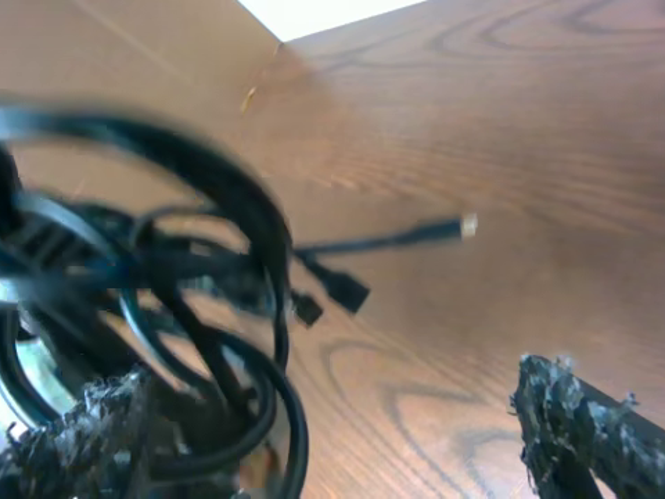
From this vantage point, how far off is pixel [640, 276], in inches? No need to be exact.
About 14 in.

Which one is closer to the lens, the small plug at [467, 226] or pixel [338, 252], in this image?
The small plug at [467, 226].

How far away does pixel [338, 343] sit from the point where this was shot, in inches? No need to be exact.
About 22 in.

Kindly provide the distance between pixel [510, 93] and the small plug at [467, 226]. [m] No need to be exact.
About 0.17 m.

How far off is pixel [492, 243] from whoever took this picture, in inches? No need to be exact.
About 18 in.

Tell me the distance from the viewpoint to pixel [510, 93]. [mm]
About 530 mm.

